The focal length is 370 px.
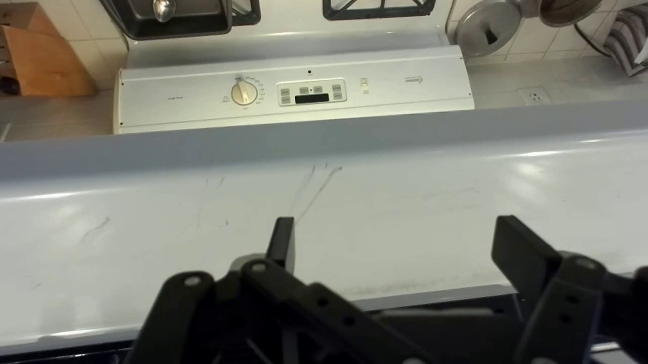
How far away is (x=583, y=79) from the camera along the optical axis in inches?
39.98

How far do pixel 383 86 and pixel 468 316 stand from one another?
0.768 metres

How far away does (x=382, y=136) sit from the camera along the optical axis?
248mm

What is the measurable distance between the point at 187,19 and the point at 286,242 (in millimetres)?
808

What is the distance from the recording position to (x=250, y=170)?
23.2 cm

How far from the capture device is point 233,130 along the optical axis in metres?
0.248

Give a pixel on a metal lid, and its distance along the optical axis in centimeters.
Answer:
(486,30), 92.2 centimeters

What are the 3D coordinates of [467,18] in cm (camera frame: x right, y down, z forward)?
(33.7, -40.1, 89.3)

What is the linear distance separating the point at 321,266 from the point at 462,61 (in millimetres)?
713

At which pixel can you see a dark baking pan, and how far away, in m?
(177, 25), 0.786 m

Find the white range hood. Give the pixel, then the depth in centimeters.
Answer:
(405, 197), 26.3 centimeters

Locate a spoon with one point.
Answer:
(164,9)

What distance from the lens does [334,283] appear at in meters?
0.319

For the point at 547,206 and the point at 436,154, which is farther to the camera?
the point at 547,206

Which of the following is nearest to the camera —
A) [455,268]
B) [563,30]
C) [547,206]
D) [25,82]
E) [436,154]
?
[436,154]

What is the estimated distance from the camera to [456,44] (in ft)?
3.116

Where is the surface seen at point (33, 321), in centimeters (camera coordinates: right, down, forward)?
(-23.2, 10.9, 29.4)

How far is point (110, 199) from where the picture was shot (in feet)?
0.762

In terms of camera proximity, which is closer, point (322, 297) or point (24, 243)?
point (322, 297)

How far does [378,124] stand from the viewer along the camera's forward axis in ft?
0.831

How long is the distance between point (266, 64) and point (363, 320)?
810 millimetres
